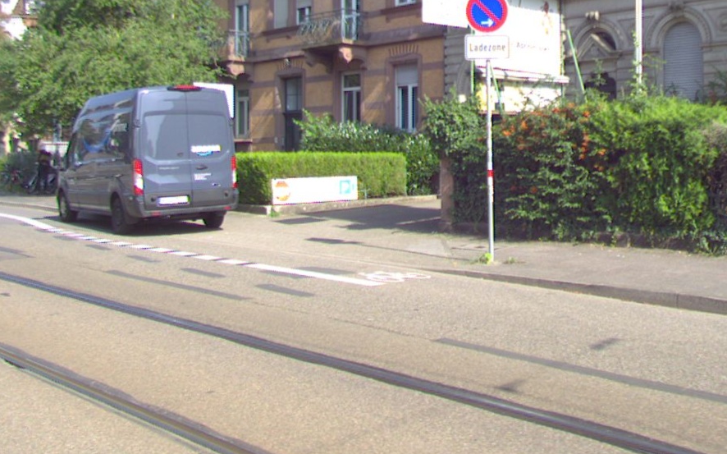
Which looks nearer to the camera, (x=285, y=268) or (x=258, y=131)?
(x=285, y=268)

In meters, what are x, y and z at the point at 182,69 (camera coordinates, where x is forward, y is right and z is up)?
(26.95, -5.71, 4.94)

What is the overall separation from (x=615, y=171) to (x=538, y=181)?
135 centimetres

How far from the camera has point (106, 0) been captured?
27223 millimetres

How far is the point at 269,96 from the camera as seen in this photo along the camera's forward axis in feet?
94.7

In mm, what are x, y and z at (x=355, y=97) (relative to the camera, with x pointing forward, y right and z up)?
(25856, -219, 3982)

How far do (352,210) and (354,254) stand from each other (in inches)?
297

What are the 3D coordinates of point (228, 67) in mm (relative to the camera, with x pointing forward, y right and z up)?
(29027, -4604, 5388)

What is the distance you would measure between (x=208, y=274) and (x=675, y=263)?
19.7 ft

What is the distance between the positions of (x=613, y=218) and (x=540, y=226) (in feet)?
4.37

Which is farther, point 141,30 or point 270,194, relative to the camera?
point 141,30

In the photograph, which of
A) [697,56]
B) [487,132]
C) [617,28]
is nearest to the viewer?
[487,132]

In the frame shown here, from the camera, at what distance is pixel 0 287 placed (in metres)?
10.4

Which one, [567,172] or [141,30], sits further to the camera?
[141,30]

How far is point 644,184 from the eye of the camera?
11.2m

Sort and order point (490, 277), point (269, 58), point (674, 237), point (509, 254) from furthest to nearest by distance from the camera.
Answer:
point (269, 58)
point (509, 254)
point (674, 237)
point (490, 277)

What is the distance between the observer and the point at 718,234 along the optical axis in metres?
10.4

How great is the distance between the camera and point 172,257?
504 inches

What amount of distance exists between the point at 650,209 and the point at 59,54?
75.4 ft

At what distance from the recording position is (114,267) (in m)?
11.8

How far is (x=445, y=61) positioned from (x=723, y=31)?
801 centimetres

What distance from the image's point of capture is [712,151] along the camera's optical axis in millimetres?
10341

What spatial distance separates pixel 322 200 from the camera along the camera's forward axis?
65.3 feet
